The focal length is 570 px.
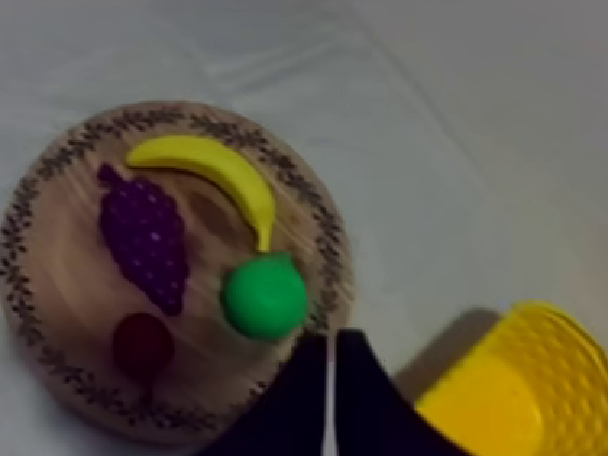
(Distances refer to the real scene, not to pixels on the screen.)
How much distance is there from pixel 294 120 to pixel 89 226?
0.768 ft

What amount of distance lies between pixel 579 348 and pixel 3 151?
0.556 metres

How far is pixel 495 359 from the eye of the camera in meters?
0.501

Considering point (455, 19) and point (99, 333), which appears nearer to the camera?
point (99, 333)

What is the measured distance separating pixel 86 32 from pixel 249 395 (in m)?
0.404

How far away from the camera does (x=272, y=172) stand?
0.528m

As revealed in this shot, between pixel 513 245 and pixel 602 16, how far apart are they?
0.266 m

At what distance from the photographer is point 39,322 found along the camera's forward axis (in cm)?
41.2

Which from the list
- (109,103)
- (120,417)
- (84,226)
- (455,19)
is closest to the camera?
(120,417)

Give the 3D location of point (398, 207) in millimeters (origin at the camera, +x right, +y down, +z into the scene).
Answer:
(96, -20, 564)

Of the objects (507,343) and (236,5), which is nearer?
(507,343)

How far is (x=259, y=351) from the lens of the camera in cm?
44.6

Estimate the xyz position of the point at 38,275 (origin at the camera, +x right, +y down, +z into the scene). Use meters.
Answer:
(-0.220, 0.040, 0.428)

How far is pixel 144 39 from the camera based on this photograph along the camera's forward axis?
559 millimetres

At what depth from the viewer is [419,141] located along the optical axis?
1.998ft

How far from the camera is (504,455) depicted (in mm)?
472

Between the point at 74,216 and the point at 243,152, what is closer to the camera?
the point at 74,216

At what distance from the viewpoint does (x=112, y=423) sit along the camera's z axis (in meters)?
0.392

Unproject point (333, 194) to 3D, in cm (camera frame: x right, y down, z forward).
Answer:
(2.9, -3.2, 54.9)

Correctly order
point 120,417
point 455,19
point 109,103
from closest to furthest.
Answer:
point 120,417 → point 109,103 → point 455,19

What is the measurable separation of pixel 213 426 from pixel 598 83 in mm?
483

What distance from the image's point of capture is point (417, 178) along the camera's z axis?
23.09 inches

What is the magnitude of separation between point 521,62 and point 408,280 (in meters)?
0.268
